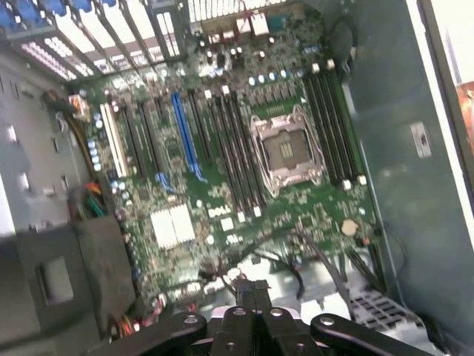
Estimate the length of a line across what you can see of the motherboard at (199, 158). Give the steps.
Physical size ~ 31.1 cm
Edge pixels: (107, 185), (348, 115)
Size in the image = sqrt((348 - 107)**2 + (185 - 115)**2) = 251 px
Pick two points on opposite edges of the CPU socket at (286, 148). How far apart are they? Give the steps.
Physical size ~ 8.6 cm
Edge pixels: (278, 117), (296, 183)
Size in the image = sqrt((296 - 278)**2 + (183 - 117)**2) = 68 px
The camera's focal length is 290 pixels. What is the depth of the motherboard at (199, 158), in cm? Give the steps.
Distance from the camera = focal length * physical size / size in the image = 290 * 31.1 / 251 = 35.9 cm
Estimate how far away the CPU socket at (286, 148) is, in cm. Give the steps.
Distance from the camera = focal length * physical size / size in the image = 290 * 8.6 / 68 = 36.7 cm
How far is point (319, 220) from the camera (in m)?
0.367
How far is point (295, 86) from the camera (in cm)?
36.8
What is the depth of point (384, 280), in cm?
38.1
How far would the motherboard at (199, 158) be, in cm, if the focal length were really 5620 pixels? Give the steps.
Distance from the camera = focal length * physical size / size in the image = 5620 * 31.1 / 251 = 696.3 cm
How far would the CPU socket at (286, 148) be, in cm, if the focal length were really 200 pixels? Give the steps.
Distance from the camera = focal length * physical size / size in the image = 200 * 8.6 / 68 = 25.3 cm
